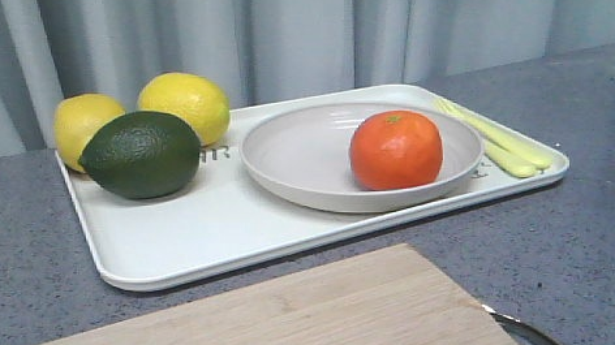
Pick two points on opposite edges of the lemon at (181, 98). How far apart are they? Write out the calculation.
Real size: about 7.6 cm
Edges: (150, 80), (228, 125)
Apparent size = sqrt((228 - 150)^2 + (125 - 80)^2) = 90 px
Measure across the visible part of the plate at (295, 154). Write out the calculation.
Real size: about 19.2 cm
Edges: (241, 158), (480, 158)
Apparent size = 480 - 241 = 239 px
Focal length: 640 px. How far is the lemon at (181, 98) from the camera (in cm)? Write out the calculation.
Distance from the camera = focal length * real size / apparent size = 640 * 7.6 / 90 = 54.0 cm
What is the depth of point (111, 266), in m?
0.414
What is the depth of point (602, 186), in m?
0.512
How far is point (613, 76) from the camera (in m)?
0.765
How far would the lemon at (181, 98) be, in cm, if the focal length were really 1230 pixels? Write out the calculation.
Distance from the camera = focal length * real size / apparent size = 1230 * 7.6 / 90 = 103.9 cm
